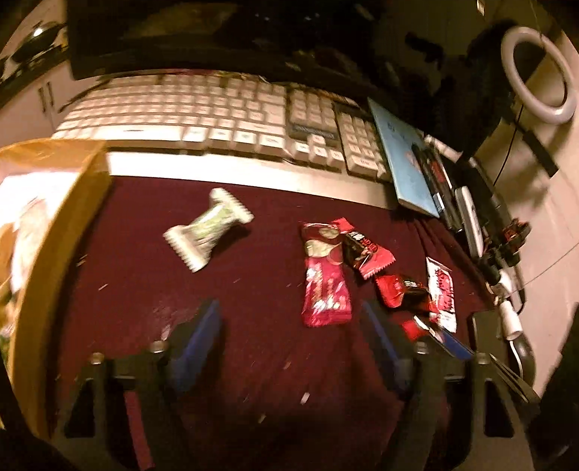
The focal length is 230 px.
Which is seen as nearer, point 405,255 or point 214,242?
point 214,242

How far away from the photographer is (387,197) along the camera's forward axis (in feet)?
0.81

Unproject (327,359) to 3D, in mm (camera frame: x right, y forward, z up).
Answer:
(25, 132, -80)

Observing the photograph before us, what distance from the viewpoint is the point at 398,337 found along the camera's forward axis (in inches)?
3.13

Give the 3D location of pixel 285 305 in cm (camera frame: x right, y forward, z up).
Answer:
(-0.2, 14.8, -4.6)

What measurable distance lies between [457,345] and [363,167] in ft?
0.64

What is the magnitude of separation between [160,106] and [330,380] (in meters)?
0.29

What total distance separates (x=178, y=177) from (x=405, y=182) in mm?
227

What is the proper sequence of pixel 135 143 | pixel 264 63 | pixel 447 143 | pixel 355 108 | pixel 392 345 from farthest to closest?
pixel 447 143 > pixel 355 108 > pixel 264 63 > pixel 135 143 > pixel 392 345

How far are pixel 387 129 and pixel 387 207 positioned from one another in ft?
0.36

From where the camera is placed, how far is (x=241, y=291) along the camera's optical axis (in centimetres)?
14.5

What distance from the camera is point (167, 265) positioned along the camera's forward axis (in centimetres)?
14.0

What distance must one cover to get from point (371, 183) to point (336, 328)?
6.65 inches

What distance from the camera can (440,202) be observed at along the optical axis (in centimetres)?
23.7

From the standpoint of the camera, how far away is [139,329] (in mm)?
111

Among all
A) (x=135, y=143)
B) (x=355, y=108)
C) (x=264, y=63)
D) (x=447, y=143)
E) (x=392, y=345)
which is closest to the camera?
(x=392, y=345)

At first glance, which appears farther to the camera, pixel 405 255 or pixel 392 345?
pixel 405 255

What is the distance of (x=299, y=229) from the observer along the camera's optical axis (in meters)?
0.19

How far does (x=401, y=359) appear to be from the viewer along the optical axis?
0.07 meters

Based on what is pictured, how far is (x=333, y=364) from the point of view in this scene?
13.1cm

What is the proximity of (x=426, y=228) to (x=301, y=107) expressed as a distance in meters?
0.20

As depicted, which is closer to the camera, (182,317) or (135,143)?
(182,317)

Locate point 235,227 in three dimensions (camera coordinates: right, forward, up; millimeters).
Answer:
(-41, 172, 7)
